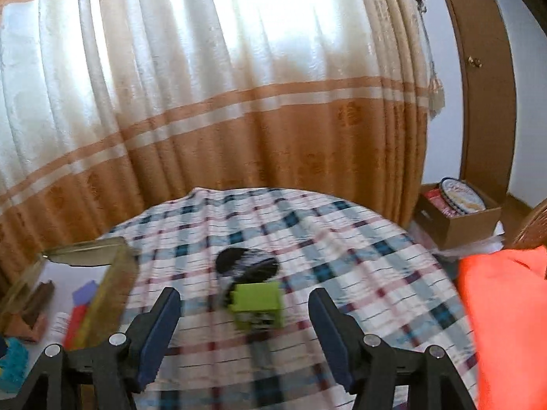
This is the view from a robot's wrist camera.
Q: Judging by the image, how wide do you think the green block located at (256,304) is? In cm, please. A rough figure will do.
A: 4 centimetres
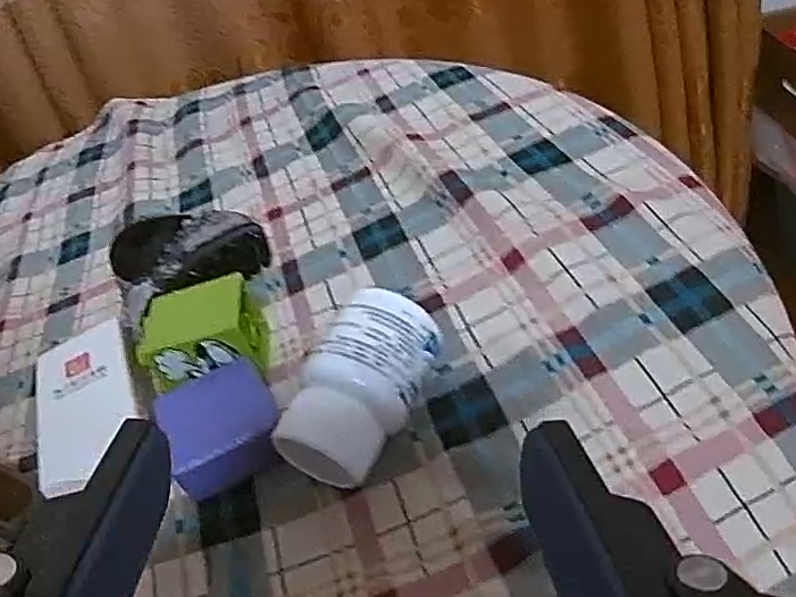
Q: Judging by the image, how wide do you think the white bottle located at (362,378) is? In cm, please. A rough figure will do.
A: 3 centimetres
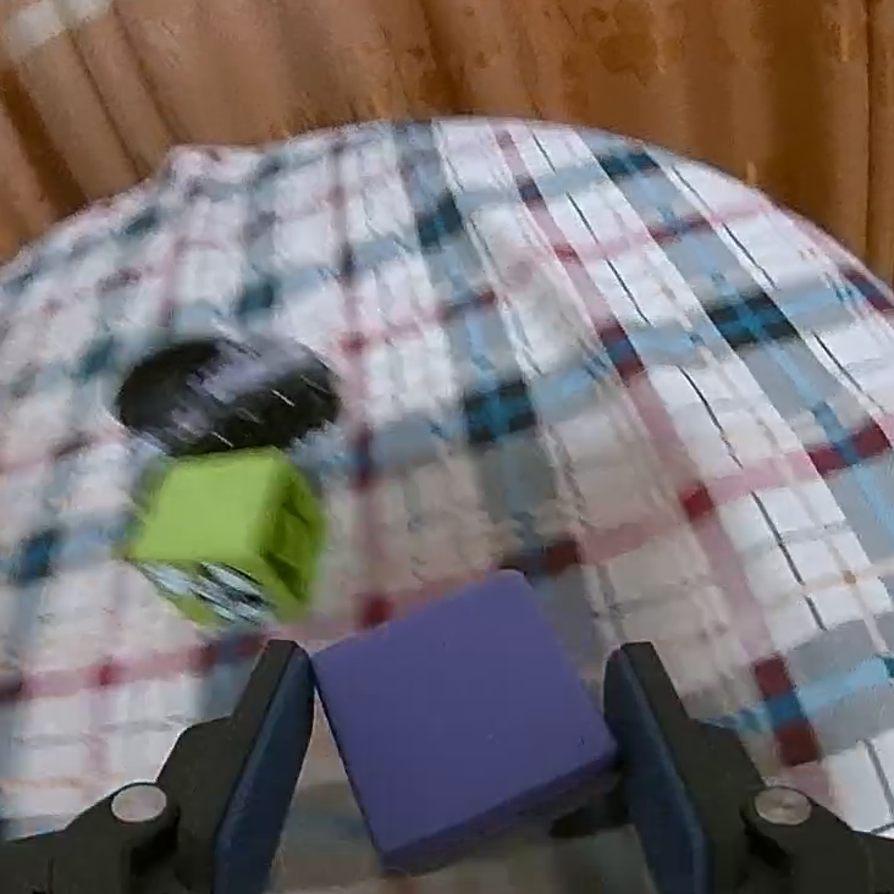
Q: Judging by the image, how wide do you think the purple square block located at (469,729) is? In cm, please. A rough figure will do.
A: 4 centimetres
